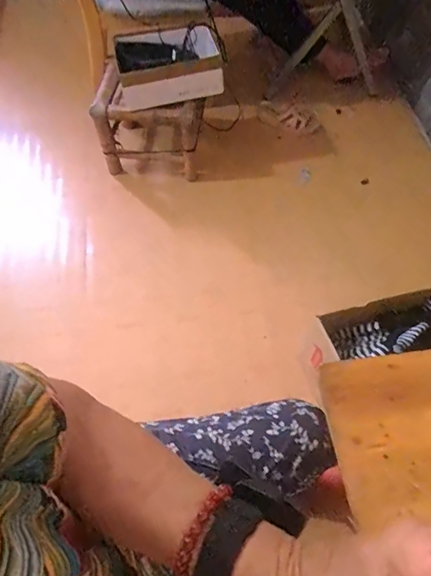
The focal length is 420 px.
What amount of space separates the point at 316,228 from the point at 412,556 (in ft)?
3.67

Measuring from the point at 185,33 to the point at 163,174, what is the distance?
1.259 feet

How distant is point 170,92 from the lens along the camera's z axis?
1102 millimetres

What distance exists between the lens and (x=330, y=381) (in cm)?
55.4

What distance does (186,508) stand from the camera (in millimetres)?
272

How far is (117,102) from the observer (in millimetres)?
1163

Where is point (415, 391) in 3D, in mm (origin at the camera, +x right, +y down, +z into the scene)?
(264, 136, 553)

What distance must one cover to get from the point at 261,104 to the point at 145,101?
1.448 ft

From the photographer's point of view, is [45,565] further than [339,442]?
No

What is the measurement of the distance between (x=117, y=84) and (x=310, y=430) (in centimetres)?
101.9

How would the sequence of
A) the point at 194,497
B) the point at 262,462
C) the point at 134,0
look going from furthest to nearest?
the point at 134,0 → the point at 262,462 → the point at 194,497

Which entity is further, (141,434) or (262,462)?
(262,462)

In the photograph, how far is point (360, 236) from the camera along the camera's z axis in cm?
126.9

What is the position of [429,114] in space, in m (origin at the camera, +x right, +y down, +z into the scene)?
(0.670, -0.542, 1.312)

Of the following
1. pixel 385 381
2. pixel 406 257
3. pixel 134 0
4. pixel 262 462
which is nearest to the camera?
pixel 262 462

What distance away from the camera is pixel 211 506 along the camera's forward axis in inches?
10.64

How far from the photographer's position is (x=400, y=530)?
22.1 cm

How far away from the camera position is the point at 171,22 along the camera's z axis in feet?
3.96

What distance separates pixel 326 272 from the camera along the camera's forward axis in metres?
1.18

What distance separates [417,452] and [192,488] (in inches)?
14.40

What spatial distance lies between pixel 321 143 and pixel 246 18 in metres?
0.44

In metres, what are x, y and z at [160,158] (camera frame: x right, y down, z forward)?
(-0.165, -0.391, 1.264)

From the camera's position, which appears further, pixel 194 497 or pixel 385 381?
pixel 385 381
